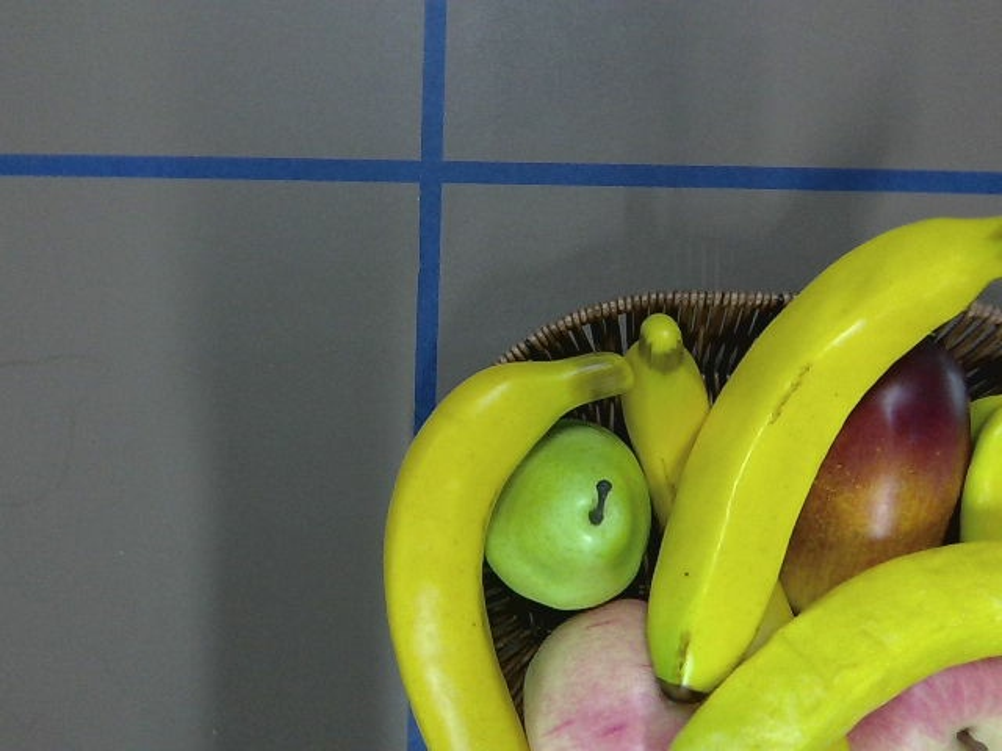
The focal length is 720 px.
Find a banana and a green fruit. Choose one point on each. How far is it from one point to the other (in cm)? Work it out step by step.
Banana: at (777, 415), depth ≈ 26.0 cm
Green fruit: at (569, 531), depth ≈ 26.5 cm
Gap in the image plane ≈ 8.6 cm
Depth gap = 26.5 - 26.0 = 0.5 cm
Total distance = sqrt(gap in the image plane^2 + depth gap^2) = sqrt(8.6^2 + 0.5^2) = 8.6 cm
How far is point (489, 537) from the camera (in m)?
0.280
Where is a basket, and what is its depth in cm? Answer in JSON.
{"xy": [717, 321], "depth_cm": 29.9}
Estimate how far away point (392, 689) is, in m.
0.350
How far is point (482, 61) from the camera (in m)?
0.331
